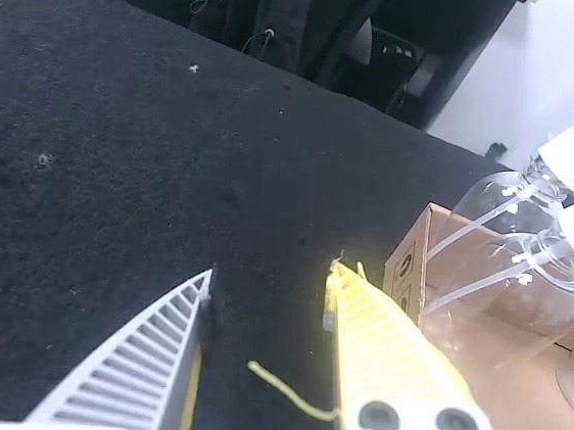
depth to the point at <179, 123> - 29 cm.
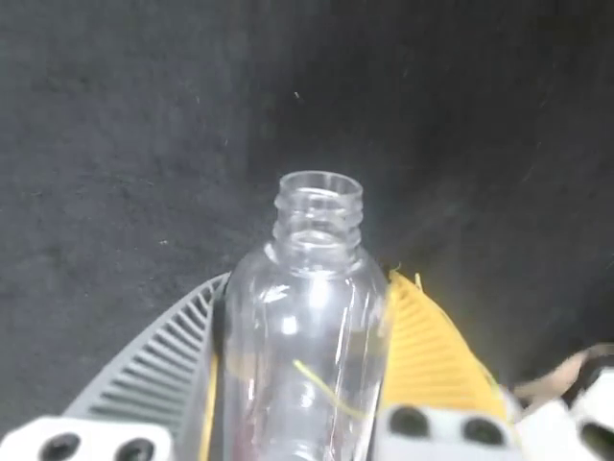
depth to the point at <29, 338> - 18 cm.
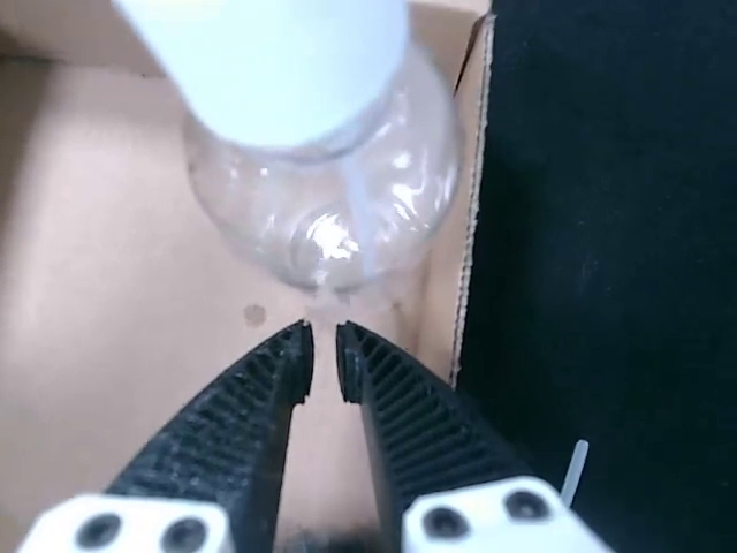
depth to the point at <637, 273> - 15 cm.
